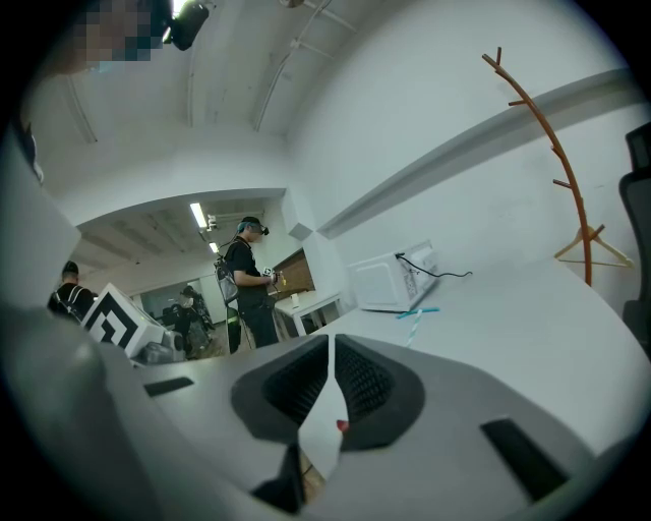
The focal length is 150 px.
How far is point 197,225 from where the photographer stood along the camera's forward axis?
120.35 inches

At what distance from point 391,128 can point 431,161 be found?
1.158ft

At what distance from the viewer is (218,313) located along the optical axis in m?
4.964

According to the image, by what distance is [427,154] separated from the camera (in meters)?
0.712

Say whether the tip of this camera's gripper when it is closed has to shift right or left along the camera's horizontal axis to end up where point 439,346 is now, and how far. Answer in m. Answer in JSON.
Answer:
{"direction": "right", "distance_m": 0.291}

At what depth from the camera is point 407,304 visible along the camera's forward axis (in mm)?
556

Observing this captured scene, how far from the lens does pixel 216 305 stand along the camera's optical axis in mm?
5014

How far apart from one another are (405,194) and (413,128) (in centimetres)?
46.2

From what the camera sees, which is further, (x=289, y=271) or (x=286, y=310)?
(x=289, y=271)

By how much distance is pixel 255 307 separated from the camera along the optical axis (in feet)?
4.066

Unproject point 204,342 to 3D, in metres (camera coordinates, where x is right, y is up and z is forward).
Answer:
(-3.191, -2.150, 2.995)

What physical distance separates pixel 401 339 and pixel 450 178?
975 millimetres

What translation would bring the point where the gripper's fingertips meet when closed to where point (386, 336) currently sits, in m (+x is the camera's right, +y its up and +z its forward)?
(0.198, -0.211, 0.365)

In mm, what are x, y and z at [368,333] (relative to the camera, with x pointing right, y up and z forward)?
(147, -281, 534)

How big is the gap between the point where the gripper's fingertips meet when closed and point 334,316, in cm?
194.2

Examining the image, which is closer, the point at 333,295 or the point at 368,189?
the point at 368,189

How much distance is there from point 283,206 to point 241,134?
1191 mm

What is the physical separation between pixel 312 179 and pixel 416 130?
3.937 feet

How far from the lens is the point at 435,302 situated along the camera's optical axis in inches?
22.00

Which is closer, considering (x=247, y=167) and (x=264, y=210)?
(x=247, y=167)

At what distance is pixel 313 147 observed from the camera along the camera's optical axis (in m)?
1.498

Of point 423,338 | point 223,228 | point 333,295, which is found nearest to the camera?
point 423,338

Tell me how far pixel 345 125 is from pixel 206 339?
5041 millimetres

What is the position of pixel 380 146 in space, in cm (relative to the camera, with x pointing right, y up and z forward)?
(36.6, 80.4, 92.3)

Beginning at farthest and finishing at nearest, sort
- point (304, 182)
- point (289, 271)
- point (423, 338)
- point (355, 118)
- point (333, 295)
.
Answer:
1. point (289, 271)
2. point (304, 182)
3. point (333, 295)
4. point (355, 118)
5. point (423, 338)

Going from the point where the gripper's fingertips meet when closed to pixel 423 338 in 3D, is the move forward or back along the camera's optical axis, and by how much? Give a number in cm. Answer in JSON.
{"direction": "forward", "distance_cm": 27.1}

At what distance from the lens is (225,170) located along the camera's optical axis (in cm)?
143.8
